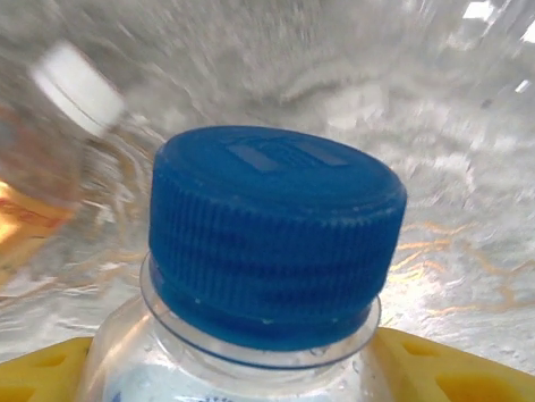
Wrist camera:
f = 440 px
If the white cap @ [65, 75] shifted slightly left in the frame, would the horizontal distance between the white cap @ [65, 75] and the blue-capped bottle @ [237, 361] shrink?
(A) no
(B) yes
(A) no
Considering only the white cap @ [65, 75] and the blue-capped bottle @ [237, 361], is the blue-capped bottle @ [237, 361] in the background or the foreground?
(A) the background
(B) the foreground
(B) the foreground
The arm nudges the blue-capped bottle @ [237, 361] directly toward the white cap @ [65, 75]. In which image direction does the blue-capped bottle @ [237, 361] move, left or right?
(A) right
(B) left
(B) left
